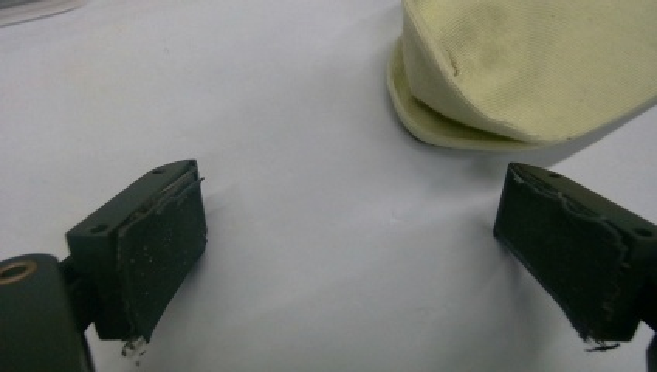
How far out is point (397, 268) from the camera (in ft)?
0.303

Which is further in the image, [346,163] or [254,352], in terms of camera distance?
[346,163]

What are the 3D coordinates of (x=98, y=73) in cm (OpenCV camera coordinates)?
(-8.1, -4.0, 11.7)

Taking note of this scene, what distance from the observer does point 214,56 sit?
0.123m

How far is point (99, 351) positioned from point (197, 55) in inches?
3.85

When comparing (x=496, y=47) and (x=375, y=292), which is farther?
(x=496, y=47)

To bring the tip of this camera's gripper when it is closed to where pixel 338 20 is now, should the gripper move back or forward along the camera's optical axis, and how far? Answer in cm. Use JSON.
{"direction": "forward", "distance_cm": 2.2}

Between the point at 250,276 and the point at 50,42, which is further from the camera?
the point at 50,42

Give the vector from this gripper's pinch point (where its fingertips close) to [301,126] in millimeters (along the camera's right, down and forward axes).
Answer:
(-19, -22, 0)

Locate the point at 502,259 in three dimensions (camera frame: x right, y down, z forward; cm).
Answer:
(5.0, 2.1, 9.6)

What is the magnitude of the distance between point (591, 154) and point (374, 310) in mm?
90

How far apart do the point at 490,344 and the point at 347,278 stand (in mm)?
40

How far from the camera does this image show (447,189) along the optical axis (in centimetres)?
10.4

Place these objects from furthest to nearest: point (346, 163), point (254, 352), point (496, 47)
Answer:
point (496, 47) > point (346, 163) > point (254, 352)

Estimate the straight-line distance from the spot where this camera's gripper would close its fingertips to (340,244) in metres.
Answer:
0.023

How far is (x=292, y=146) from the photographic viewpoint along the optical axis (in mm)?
108

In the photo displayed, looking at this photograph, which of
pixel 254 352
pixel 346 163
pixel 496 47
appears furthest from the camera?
pixel 496 47

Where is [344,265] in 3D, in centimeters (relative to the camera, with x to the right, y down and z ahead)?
(0.4, 2.2, 9.3)

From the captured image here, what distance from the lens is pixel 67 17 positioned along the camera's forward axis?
12.8 cm

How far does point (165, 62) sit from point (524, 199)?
0.404ft

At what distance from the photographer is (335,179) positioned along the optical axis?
104 mm

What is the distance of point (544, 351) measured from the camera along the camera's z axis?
8.5 centimetres

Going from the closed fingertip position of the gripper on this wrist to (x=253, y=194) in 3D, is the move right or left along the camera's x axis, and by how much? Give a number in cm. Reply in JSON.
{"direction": "left", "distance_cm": 3.3}

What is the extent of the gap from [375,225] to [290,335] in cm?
3.8

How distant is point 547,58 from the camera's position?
0.128 metres

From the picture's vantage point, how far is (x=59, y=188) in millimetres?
98

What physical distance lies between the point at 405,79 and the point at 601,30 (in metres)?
0.090
